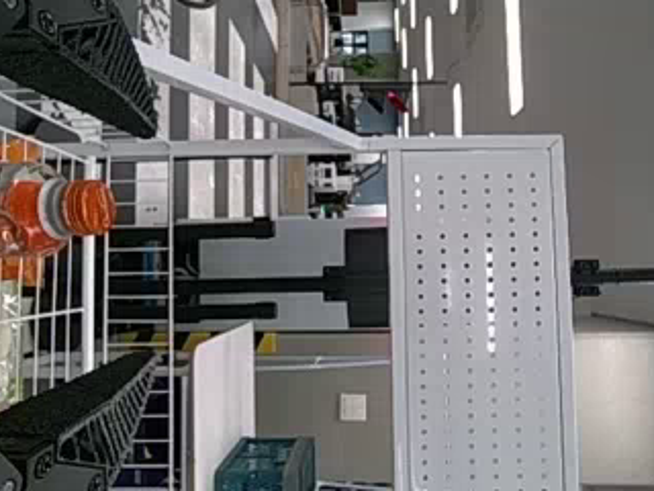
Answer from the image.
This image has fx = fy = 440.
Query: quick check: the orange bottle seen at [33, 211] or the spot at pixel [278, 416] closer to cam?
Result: the orange bottle seen at [33, 211]
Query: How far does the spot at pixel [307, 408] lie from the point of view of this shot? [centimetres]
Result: 209.3 cm
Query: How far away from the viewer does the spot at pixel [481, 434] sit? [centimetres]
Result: 46.4 cm
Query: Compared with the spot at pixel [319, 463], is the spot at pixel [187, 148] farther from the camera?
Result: no
